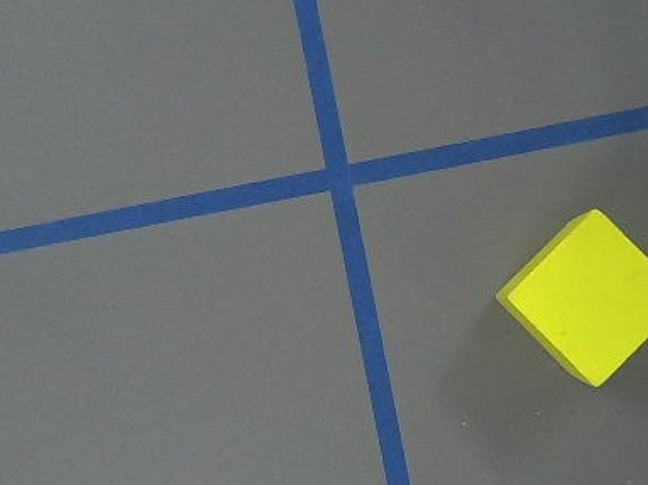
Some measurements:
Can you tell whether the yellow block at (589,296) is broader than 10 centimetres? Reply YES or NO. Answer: NO
